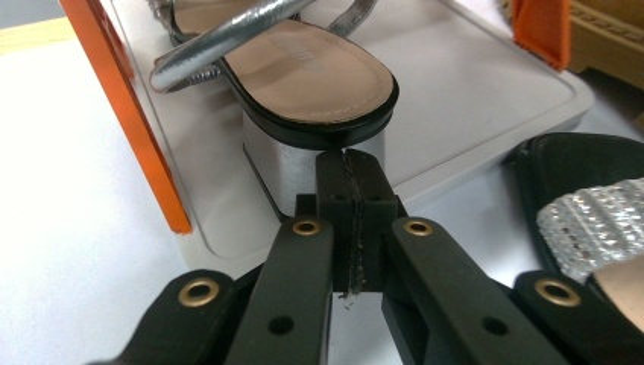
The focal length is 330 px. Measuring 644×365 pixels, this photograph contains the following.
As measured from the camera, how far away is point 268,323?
0.166ft

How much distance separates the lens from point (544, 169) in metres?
0.15

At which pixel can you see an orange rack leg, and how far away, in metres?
(122, 99), 0.109 metres

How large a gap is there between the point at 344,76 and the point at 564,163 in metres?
0.11

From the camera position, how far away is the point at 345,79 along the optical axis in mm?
114

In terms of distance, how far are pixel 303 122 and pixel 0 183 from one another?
0.15m

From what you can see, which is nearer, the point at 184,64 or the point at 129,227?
the point at 184,64

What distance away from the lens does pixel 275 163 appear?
4.20 inches

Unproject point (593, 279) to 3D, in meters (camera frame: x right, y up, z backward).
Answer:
(0.101, -0.036, -0.122)

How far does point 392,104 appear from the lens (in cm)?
10.7

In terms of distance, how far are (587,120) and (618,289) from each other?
11.7 centimetres

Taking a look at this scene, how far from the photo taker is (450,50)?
0.705ft

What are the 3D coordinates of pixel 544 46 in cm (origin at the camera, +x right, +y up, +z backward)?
(14.0, 8.6, -20.6)

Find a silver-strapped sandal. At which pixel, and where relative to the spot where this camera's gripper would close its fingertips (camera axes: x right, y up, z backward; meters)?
(304, 78), offset (-0.011, 0.031, -0.006)

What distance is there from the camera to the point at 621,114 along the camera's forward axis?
19.8cm

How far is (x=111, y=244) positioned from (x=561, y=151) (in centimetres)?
20.4

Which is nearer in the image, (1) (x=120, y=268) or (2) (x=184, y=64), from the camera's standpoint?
(2) (x=184, y=64)

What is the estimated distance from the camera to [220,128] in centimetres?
16.7

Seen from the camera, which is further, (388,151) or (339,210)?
(388,151)
